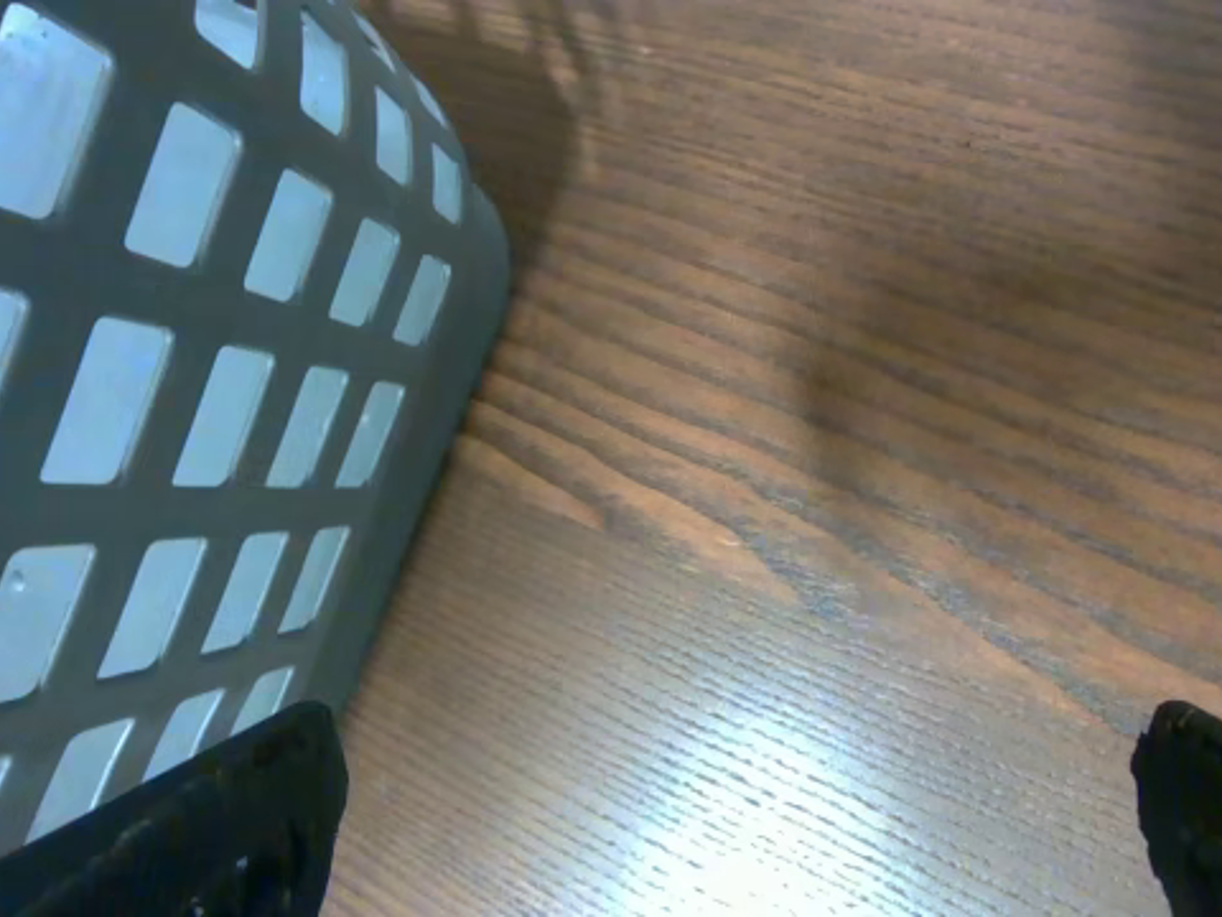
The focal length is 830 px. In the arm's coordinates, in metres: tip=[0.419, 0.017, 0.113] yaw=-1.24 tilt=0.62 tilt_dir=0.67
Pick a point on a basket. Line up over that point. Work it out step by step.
Basket: pixel (141, 383)
Spot straight below the gripper: (830, 650)
Gap right in the picture ≈ -0.087 m
Gap up in the picture ≈ 0.046 m
Picture right, in the arm's axes = (cos(yaw), sin(yaw)) = (cos(-1.24), sin(-1.24)) = (0.325, -0.946)
Picture up, in the arm's axes = (-sin(yaw), cos(yaw)) = (0.946, 0.325)
Move = gap right × picture right + gap up × picture up = -0.087 × (0.325, -0.946) + 0.046 × (0.946, 0.325) = (0.015, 0.097) m
Goal = tip + move = (0.419, 0.017) + (0.015, 0.097) = (0.434, 0.114) m
Length of the move = √(0.015² + 0.097²) = 0.098 m
Lined up before the move (within 0.02 m)? 0.098 ≥ 0.02, so no
